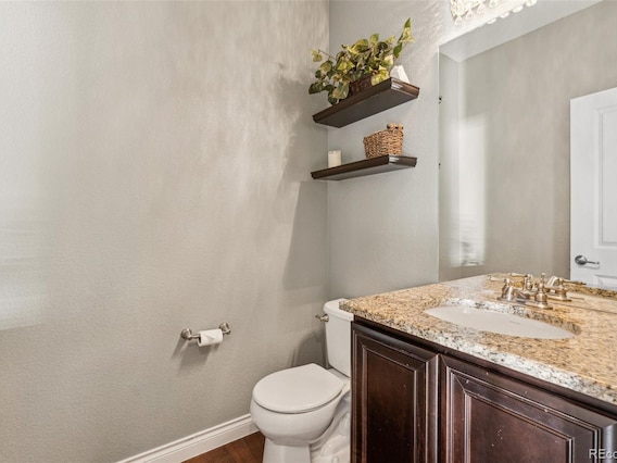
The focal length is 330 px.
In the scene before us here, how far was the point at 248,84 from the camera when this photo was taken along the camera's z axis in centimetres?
185

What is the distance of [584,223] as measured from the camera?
3.44 ft

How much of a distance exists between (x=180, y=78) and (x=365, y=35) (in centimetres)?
108

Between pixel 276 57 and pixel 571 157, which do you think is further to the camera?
pixel 276 57

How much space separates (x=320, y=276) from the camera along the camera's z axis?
220 cm

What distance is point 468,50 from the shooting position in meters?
1.40

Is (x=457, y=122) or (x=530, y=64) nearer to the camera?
(x=530, y=64)

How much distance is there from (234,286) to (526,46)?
1.69m

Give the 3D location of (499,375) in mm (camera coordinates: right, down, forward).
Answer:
(437, 330, 750)

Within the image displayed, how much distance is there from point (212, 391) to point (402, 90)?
5.94ft

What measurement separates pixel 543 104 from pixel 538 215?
393mm

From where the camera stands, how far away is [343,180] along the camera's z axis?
2.10 metres

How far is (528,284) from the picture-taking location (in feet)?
3.78

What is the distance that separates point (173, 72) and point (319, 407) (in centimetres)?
173

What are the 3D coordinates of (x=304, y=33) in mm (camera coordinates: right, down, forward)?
(-23, -1246, 2068)

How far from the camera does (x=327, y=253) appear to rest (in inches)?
87.8

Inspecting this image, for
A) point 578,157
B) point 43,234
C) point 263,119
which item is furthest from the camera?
point 263,119

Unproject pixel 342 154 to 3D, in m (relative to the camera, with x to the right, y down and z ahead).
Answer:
(0.22, -0.49, 2.10)

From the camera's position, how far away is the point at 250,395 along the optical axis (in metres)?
1.90

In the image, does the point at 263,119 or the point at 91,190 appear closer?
the point at 91,190

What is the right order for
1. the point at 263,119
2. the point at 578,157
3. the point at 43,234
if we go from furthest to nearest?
the point at 263,119
the point at 43,234
the point at 578,157

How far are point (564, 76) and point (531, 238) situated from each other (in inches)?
22.1

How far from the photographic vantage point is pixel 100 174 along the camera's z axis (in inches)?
57.9
